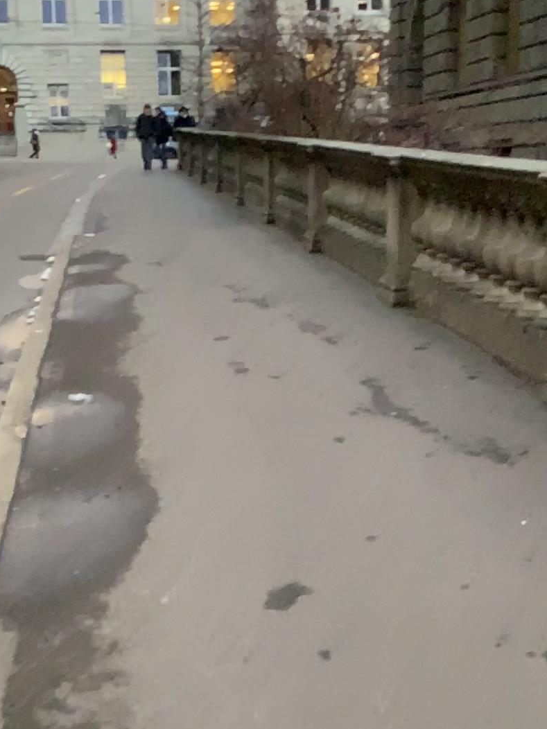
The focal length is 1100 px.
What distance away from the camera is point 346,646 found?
2979 millimetres

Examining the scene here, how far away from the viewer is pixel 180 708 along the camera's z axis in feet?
8.80

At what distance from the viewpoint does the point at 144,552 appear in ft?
12.0

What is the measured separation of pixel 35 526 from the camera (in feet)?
12.8

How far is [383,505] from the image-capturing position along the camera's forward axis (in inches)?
157

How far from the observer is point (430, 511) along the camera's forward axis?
392 centimetres

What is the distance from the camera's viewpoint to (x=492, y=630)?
9.98 feet

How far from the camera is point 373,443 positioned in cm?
463

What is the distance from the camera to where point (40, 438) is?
4956 millimetres
